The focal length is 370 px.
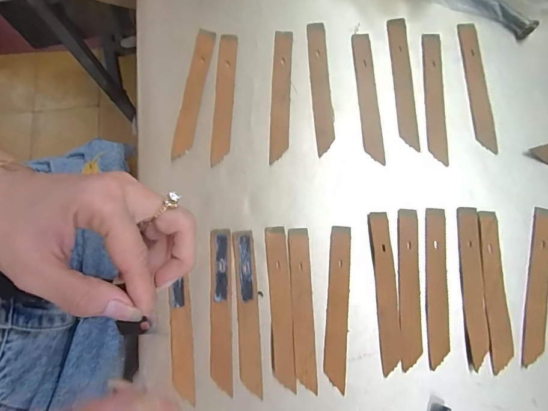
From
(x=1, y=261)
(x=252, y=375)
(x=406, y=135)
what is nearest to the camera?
(x=1, y=261)

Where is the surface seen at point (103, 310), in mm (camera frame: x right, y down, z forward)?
(-88, 54, 190)

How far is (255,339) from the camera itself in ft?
0.952

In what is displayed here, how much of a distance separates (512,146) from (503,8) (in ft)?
0.431

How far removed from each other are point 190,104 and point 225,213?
4.16 inches

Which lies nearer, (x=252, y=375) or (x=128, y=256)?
(x=128, y=256)

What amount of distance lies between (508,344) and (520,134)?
17.9cm

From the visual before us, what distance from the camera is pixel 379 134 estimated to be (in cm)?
32.5

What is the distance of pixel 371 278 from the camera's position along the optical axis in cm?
30.0

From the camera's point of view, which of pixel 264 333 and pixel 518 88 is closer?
pixel 264 333

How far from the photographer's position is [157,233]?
22.7 centimetres

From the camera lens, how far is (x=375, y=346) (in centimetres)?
28.9

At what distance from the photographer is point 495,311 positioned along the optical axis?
0.294m

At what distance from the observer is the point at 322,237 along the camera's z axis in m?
0.309

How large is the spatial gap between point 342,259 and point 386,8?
241mm

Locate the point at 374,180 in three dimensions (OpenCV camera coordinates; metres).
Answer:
(0.087, -0.021, 0.317)

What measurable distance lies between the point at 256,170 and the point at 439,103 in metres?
0.177

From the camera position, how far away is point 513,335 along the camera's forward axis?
290 mm

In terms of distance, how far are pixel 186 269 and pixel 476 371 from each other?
236 mm

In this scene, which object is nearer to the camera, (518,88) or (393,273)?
(393,273)

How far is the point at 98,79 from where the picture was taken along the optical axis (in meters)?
0.853

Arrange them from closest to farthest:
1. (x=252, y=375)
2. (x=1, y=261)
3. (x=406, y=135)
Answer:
(x=1, y=261), (x=252, y=375), (x=406, y=135)

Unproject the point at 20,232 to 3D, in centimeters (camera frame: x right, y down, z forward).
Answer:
(-12.7, 1.3, 18.5)
